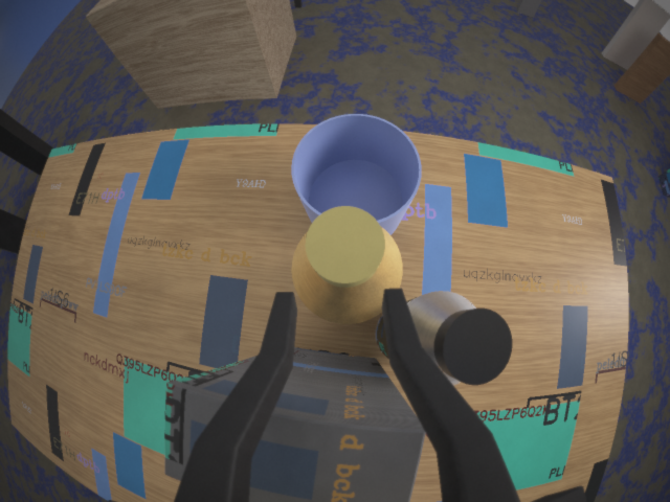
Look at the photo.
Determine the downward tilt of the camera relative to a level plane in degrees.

Roughly 76 degrees

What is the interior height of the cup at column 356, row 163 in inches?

Roughly 2.8 in

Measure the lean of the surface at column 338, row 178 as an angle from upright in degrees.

Roughly 90 degrees

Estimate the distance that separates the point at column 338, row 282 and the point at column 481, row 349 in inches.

Roughly 2.4 in

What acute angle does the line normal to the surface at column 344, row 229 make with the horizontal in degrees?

Roughly 90 degrees

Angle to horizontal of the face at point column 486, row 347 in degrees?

Roughly 0 degrees

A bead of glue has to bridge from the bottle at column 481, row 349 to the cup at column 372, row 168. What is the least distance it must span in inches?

Roughly 2.3 in

